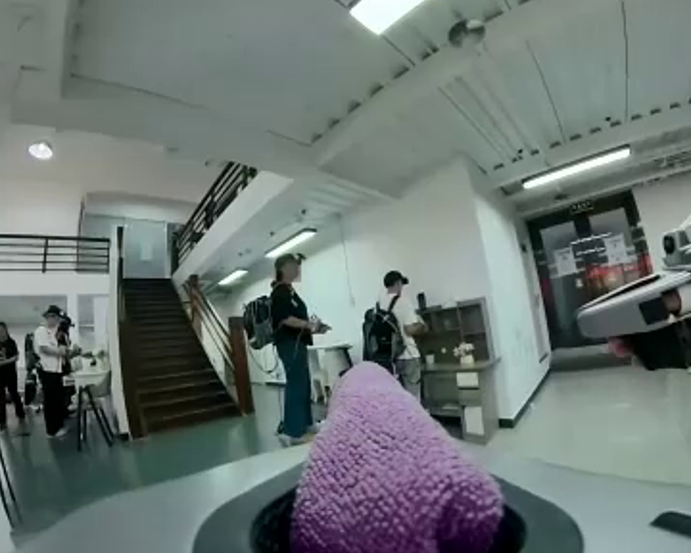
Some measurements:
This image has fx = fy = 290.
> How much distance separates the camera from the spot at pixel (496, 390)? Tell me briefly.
7.9 feet from the camera.
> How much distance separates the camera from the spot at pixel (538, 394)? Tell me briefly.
9.6 feet from the camera.
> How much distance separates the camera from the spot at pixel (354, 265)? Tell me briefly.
12.8 feet from the camera.
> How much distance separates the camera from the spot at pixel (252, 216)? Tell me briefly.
10.9 feet from the camera.
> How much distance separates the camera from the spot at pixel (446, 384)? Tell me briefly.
9.0 feet from the camera.
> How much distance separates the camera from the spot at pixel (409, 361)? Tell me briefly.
7.9 feet from the camera.
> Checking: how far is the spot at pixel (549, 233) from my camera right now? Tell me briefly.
Looks like 14.2 feet.
